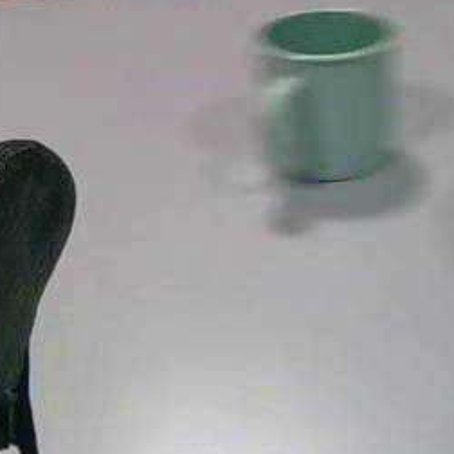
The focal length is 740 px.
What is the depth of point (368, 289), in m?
0.334
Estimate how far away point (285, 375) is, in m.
0.292
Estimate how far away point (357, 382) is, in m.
0.285
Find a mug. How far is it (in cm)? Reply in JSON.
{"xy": [326, 96], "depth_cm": 39.1}
